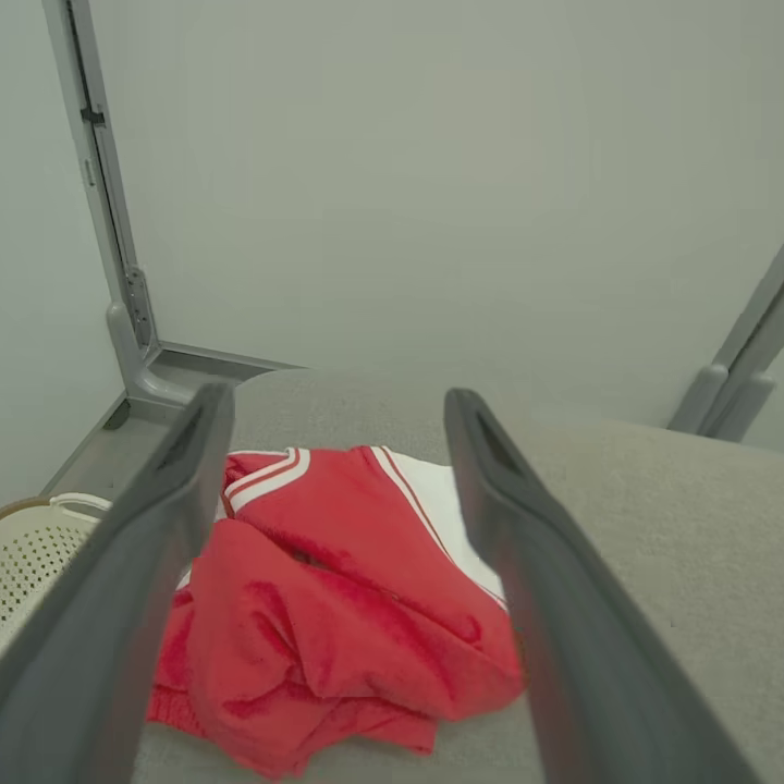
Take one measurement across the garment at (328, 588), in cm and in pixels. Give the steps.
Actual size ≈ 17.2 cm
Edges: (319, 449), (338, 741)
Apparent size = √((338 - 319)² + (741 - 449)²) = 293 px
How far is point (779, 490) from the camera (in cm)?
44.9
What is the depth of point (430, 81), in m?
0.663
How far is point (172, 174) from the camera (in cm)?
82.4
